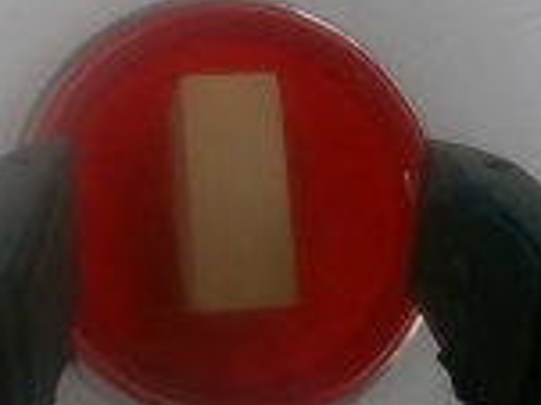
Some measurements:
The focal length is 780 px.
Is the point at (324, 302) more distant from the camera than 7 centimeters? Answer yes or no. Yes.
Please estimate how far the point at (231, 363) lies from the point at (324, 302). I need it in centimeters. 2.0 centimeters.
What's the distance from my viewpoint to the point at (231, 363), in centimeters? 13.7 centimeters.
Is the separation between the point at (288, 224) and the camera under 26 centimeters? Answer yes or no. Yes.
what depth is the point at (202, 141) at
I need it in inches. 4.6 inches.
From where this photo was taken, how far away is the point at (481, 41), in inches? 6.8 inches.
